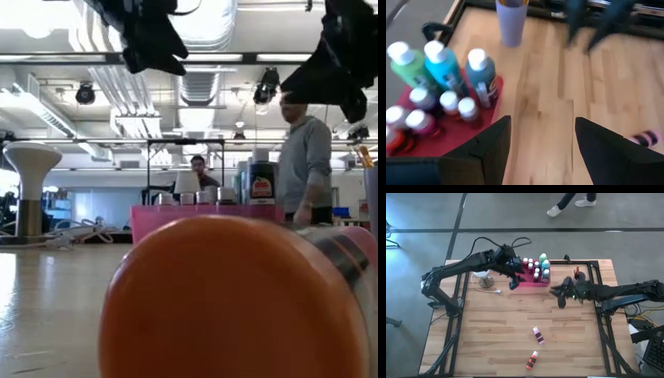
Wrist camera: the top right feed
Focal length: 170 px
left-right and up-down from the gripper's centerline to the light purple cup at (511,21) - 2.0 inches left / 3.2 inches up
fingers to the light purple cup at (511,21) forward along the approach axis - 13.3 inches
